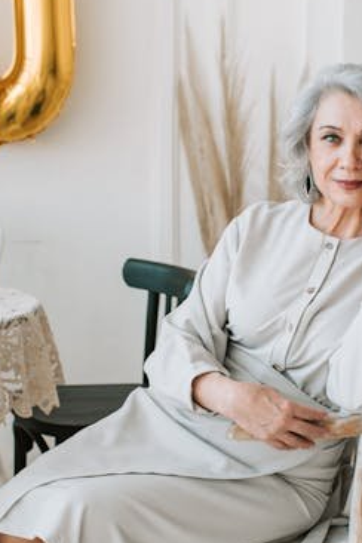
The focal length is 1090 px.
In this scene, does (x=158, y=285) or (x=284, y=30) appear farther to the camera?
(x=284, y=30)

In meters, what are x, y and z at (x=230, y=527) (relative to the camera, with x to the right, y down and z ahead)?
(0.09, 0.45, 1.91)

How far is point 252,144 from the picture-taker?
3.33 metres

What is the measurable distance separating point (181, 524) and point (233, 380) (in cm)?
28

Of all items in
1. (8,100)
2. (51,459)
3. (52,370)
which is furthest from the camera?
(8,100)

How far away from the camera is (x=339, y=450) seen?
2.07 m

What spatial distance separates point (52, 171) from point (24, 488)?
1.59 meters

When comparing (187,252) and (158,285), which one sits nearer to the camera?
(158,285)

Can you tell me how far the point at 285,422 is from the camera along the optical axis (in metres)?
1.87

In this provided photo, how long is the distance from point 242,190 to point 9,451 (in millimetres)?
1148

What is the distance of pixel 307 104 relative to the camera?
6.90 ft

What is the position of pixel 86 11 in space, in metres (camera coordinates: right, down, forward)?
(-0.28, -0.78, 3.28)

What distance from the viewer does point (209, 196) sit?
322 cm

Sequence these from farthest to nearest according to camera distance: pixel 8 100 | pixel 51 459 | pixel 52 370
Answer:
pixel 8 100 > pixel 52 370 > pixel 51 459

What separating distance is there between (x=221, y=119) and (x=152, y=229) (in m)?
0.40

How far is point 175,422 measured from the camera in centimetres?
207

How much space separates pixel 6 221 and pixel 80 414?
899 millimetres

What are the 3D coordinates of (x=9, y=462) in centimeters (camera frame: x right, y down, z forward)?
(-56, 62, 354)

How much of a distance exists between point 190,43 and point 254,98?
25 cm

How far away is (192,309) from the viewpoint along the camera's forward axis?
2153mm

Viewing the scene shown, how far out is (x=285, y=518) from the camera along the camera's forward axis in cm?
196

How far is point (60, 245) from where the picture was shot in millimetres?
3367

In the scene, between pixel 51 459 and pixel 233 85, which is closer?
pixel 51 459
